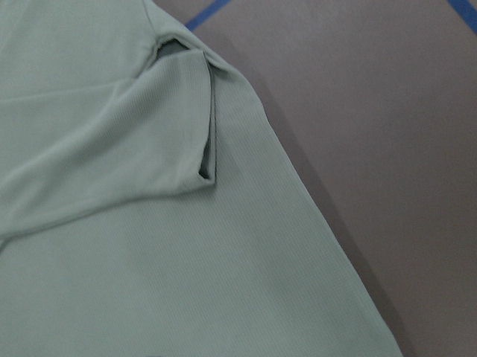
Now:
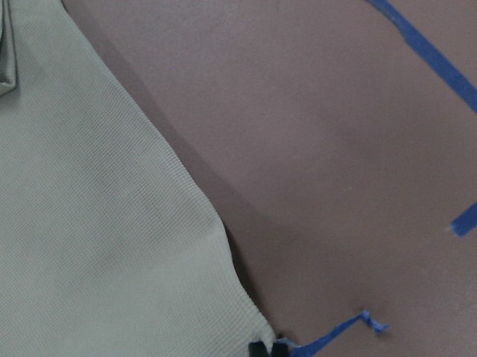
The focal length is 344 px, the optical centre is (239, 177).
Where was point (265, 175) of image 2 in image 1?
[451, 322]
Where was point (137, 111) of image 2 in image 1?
[328, 231]
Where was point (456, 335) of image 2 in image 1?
out of view
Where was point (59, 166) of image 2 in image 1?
[246, 263]
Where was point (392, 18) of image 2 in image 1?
out of view
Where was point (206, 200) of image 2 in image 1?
[387, 332]
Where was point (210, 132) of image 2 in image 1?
[398, 266]
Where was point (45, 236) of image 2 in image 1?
[225, 322]
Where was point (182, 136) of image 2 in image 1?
[368, 263]
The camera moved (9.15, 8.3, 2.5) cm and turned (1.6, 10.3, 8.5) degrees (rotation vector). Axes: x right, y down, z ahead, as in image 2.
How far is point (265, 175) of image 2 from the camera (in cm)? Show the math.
Match in image 1: (451, 322)
Lens distortion: small
With the camera's turn undone = (451, 322) rotated by (-1.6, -10.3, -8.5) degrees = (393, 293)
Parallax in x = 393 - 265 = 128 px
Pixels from centre = 393 - 239 = 154 px
Depth = (focal length · move right - pixels from centre · move ahead) / parallax = (344 · 9.15 - 154 · 2.5) / 128 = (3147.6 - 385) / 128 = 2762.6 / 128 = 21.6 cm
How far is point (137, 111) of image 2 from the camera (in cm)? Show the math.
Match in image 1: (328, 231)
Lens distortion: small
With the camera's turn undone = (328, 231) rotated by (-1.6, -10.3, -8.5) degrees = (272, 230)
Parallax in x = 272 - 137 = 135 px
Pixels from centre = 272 - 239 = 33 px
Depth = (focal length · move right - pixels from centre · move ahead) / parallax = (344 · 9.15 - 33 · 2.5) / 135 = (3147.6 - 82.5) / 135 = 3065.1 / 135 = 22.7 cm
